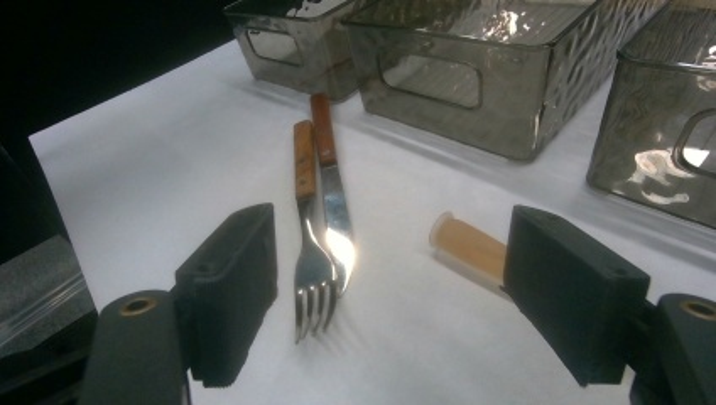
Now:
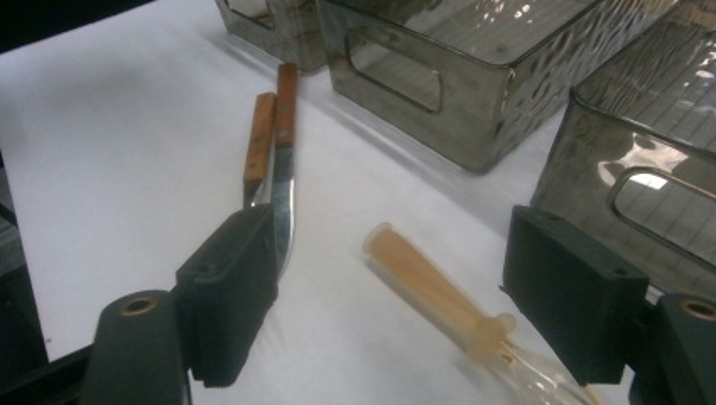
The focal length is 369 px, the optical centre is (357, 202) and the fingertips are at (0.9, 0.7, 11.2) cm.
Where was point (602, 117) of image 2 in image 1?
[656, 68]
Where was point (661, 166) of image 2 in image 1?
out of view
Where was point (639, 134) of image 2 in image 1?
[702, 76]
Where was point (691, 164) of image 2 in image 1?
out of view
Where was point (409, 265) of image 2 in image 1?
[481, 248]
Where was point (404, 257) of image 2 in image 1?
[474, 241]
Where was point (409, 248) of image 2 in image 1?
[477, 233]
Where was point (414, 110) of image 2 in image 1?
[453, 112]
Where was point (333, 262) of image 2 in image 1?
[399, 260]
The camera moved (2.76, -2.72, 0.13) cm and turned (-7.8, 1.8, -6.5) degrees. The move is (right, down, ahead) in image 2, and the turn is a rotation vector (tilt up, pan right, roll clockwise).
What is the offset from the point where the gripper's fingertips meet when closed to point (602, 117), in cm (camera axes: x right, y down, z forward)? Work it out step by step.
In image 1: (656, 68)
Lens distortion: small
With the camera's turn undone = (656, 68) rotated by (7.8, -1.8, 6.5) degrees = (669, 48)
Shift in y = 48 - 117 = -69 px
Pixels from centre = 48 - 202 = -154 px
Depth = (focal length × move down - pixels from centre × move ahead) / shift = (369 × (-2.72) - (-154) × 0.13) / (-69) = (-1003.68 - (-20.02)) / (-69) = -983.66 / (-69) = 14.3 cm
Right of the camera = (x - centre x) × depth / focal length = (602 - 357) × 14.3 / 369 = 9.5 cm
Down from the camera = (y - centre y) × depth / focal length = (117 - 202) × 14.3 / 369 = -3.3 cm
From the fingertips = (right, down, depth) - fingertips = (9.5, -3.3, 14.3) - (0.9, 0.7, 11.2) = (8.6, -4.0, 3.1) cm
Would closing now pinch that exact spot? no
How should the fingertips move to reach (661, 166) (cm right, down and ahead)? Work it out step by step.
In image 1: out of view, so can't triangulate
Depth by eye ≈ 13.8 cm
Right of the camera = (x - centre x) × depth / focal length = (661 - 357) × 13.8 / 369 = 11.4 cm
Down from the camera = (y - centre y) × depth / focal length = (166 - 202) × 13.8 / 369 = -1.3 cm
From the fingertips = (right, down, depth) - fingertips = (11.4, -1.3, 13.8) - (0.9, 0.7, 11.2) = (10.5, -2.0, 2.6) cm
Would closing now pinch that exact spot? no
